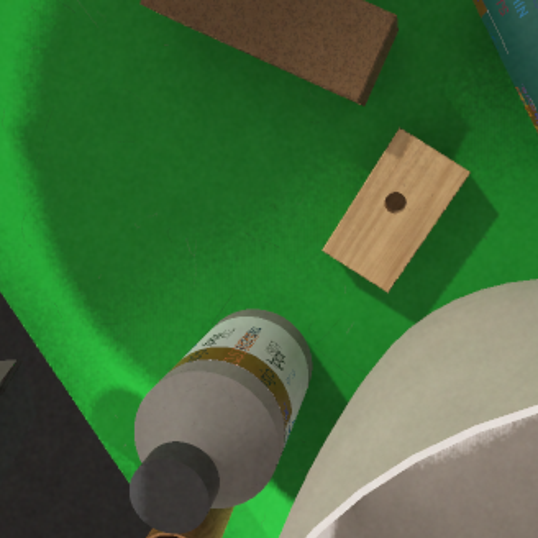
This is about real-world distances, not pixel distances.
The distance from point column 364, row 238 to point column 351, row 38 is 9.2 cm.
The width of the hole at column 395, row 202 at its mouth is 1.0 cm.
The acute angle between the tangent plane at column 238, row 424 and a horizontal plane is 56 degrees.
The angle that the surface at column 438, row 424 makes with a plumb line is 1 degree.
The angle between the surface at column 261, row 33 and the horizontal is 0 degrees.
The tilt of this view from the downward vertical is 17 degrees.
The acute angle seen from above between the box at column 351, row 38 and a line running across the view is 23 degrees.
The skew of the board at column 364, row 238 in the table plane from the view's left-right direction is 59 degrees.
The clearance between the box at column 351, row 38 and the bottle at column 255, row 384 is 11.8 cm.
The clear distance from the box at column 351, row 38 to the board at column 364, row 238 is 2.0 cm.
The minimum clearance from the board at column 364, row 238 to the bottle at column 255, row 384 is 4.7 cm.
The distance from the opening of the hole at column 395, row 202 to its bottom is 1.4 cm.
